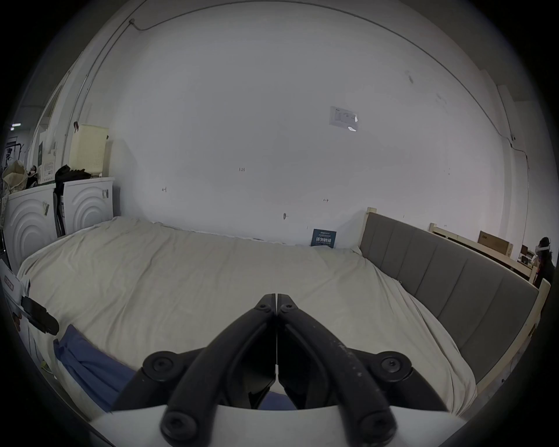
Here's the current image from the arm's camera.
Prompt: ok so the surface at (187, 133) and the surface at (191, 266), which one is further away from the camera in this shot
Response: surface at (187, 133)

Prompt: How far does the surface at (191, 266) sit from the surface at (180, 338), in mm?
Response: 362

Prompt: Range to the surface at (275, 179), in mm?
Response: 1107

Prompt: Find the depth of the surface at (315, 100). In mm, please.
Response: 975

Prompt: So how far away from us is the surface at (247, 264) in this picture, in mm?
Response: 740

